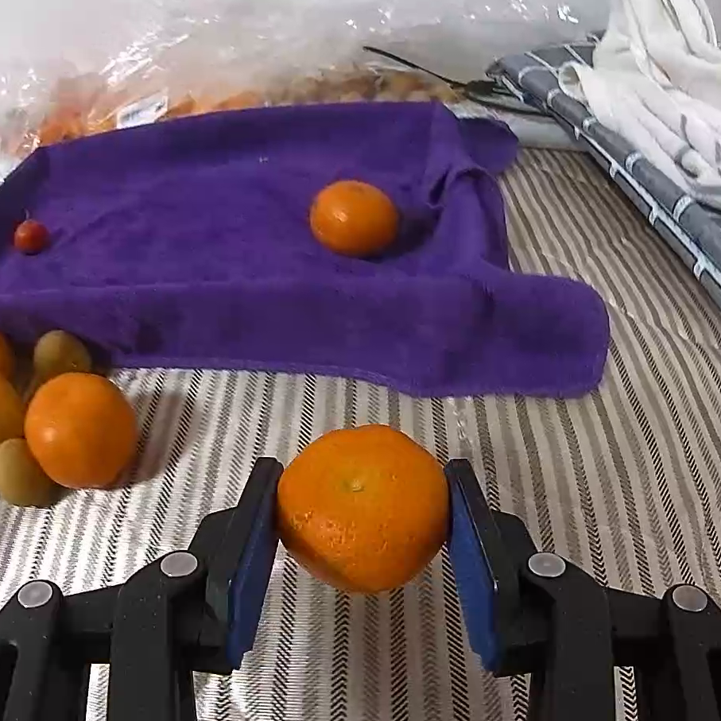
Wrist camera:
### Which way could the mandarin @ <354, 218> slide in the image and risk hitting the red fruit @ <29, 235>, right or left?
left

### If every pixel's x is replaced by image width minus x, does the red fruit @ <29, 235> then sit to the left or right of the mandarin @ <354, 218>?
right

